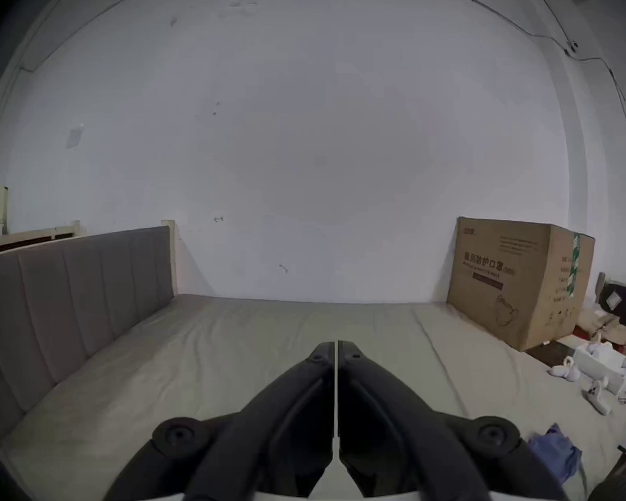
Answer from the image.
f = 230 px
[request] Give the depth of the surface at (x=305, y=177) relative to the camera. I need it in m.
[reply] 1.025
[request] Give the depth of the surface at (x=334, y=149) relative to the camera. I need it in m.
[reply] 1.007
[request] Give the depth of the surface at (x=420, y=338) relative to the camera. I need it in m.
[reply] 0.737
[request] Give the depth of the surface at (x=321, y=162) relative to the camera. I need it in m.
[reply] 1.016
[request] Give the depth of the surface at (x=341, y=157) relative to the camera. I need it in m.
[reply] 1.014
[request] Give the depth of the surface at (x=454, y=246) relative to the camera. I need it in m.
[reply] 1.094
